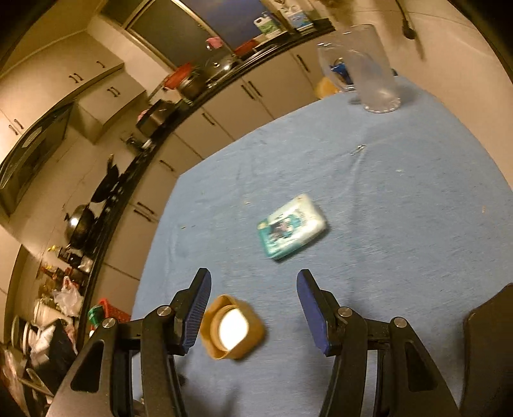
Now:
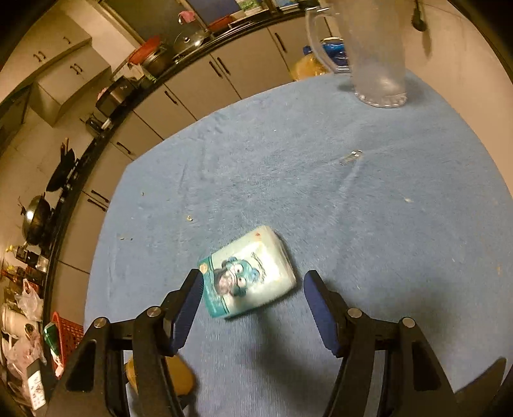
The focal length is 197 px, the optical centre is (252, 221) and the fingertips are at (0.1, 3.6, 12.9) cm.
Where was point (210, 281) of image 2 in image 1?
[267, 232]
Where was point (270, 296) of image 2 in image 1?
[309, 234]
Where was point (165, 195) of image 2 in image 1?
[224, 190]
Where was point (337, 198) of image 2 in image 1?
[350, 175]
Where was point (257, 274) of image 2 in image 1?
[300, 221]
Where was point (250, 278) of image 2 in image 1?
[295, 224]
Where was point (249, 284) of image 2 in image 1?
[294, 229]
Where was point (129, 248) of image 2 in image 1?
[191, 233]
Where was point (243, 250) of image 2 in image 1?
[289, 209]
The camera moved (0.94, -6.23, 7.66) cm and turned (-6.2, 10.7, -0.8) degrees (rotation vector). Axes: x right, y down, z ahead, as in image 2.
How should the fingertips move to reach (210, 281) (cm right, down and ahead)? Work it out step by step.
Same point in image 1: (267, 232)
Lens distortion: small
Corrected for the turn = (267, 232) rotated by (6.2, -10.7, 0.8) degrees = (230, 211)
Parallax in y = 211 − 281 = -70 px
Pixels from centre = 211 − 221 = -10 px
Depth = (focal length × move down − pixels from centre × move ahead) ÷ parallax = (197 × (-6.23) − (-10) × 7.66) ÷ (-70) = (-1227.31 − (-76.6)) ÷ (-70) = -1150.71 ÷ (-70) = 16.4 cm
Right of the camera ≈ -3.7 cm
Down from the camera ≈ 5.2 cm
Offset = (right, down, depth) − fingertips = (-3.7, 5.2, 16.4) − (0.1, 3.6, 12.9) = (-3.8, 1.6, 3.5) cm
Between the fingers? no
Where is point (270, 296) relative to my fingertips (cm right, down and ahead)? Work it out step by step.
Same point in image 1: (309, 234)
Lens distortion: small
Corrected for the turn = (309, 234) rotated by (6.2, -10.7, 0.8) degrees = (271, 213)
Parallax in y = 213 − 296 = -83 px
Pixels from centre = 213 − 221 = -8 px
Depth = (focal length × move down − pixels from centre × move ahead) ÷ parallax = (197 × (-6.23) − (-8) × 7.66) ÷ (-83) = (-1227.31 − (-61.28)) ÷ (-83) = -1166.03 ÷ (-83) = 14.0 cm
Right of the camera ≈ 1.3 cm
Down from the camera ≈ 5.6 cm
Offset = (right, down, depth) − fingertips = (1.3, 5.6, 14.0) − (0.1, 3.6, 12.9) = (1.2, 2.0, 1.1) cm
Between the fingers? no
